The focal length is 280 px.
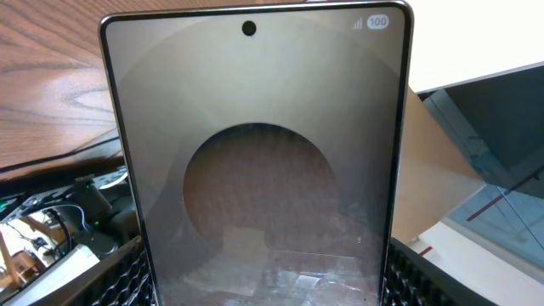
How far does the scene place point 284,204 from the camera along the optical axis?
0.08m

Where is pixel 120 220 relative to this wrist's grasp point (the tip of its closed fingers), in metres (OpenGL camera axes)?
(-0.244, -0.074, -0.342)

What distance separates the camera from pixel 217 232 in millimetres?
85

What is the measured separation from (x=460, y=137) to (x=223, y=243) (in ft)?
3.98

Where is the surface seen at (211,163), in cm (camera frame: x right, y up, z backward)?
(-1.8, -0.3, -7.8)

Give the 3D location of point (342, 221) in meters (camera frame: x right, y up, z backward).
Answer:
(0.020, -0.020, -0.083)

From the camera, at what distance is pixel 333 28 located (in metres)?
0.07

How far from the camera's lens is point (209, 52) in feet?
0.23

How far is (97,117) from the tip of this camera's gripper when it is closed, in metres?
0.36

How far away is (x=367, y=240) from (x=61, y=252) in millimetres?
540

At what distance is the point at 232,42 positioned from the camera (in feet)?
0.23

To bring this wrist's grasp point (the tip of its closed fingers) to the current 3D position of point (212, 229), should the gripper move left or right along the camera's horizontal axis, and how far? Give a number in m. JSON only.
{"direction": "left", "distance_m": 0.018}

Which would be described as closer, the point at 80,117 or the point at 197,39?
the point at 197,39

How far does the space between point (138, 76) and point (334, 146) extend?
5.5cm

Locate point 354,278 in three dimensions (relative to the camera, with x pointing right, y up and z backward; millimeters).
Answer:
(26, -40, -88)

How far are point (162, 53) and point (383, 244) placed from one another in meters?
0.08

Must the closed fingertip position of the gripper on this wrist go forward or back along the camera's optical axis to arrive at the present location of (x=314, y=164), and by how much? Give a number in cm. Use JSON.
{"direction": "back", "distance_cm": 1.7}

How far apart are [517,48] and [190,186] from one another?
2.218ft

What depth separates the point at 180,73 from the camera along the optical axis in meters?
0.07

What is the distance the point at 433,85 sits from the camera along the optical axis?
0.84m

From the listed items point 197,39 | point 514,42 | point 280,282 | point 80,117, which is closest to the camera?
point 197,39

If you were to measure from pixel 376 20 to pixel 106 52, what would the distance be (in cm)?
6.8

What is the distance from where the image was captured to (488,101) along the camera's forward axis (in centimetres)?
91.1

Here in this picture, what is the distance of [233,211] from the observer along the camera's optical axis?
0.08 meters

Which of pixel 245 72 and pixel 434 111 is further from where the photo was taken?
pixel 434 111

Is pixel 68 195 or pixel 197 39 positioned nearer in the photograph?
pixel 197 39

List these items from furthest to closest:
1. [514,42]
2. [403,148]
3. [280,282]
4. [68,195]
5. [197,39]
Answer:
[403,148]
[514,42]
[68,195]
[280,282]
[197,39]
